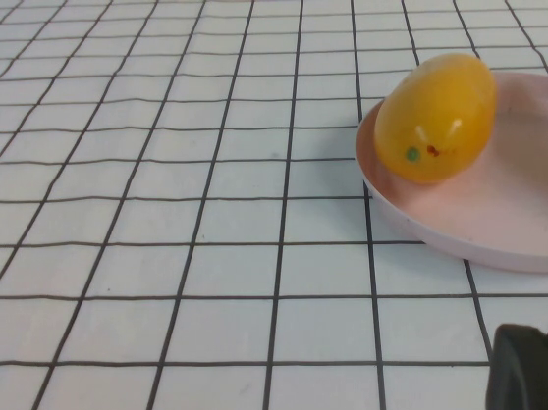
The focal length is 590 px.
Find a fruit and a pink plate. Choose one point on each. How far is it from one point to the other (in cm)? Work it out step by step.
Fruit: pixel (435, 120), depth ≈ 29.9 cm
Pink plate: pixel (524, 211), depth ≈ 32.7 cm
Difference across the image ≈ 7.1 cm
Depth difference = 32.7 − 29.9 = 2.8 cm
Total distance = √(difference across the image² + depth difference²) = √(7.1² + 2.8²) = 7.6 cm
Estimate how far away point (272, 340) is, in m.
0.271
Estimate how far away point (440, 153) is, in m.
0.298
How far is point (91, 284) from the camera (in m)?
0.305
